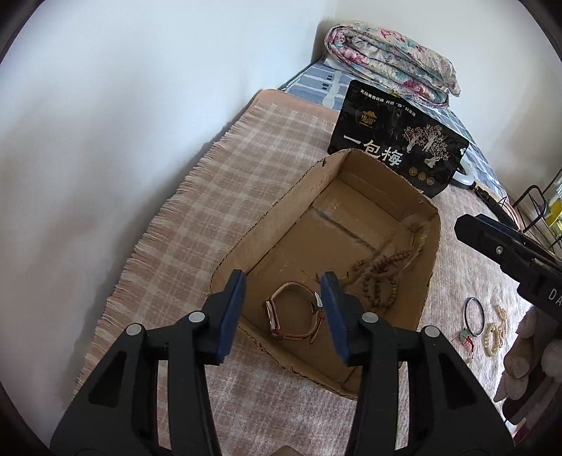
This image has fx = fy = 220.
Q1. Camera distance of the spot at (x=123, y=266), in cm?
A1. ~21.9 cm

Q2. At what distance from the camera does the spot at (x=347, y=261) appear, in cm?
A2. ~24.6 cm

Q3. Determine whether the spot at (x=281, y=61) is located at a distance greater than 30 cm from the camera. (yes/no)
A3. yes

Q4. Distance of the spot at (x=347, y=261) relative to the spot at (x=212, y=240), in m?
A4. ~0.160 m

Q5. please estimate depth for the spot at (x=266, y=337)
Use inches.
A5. ~7.1 in

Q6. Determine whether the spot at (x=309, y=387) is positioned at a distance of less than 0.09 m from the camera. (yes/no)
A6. no

